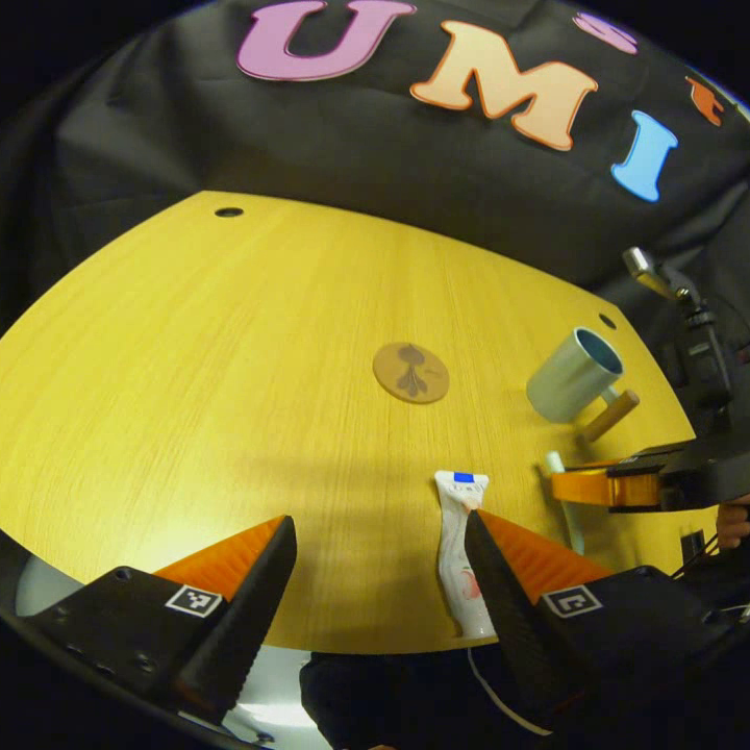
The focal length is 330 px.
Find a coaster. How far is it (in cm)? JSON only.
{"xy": [409, 368], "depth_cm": 34.5}
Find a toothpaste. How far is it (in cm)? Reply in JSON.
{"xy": [460, 485], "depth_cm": 24.0}
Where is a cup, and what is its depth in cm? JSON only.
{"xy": [580, 371], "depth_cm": 29.7}
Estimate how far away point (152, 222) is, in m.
0.412
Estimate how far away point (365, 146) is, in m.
0.486
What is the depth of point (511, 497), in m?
0.271
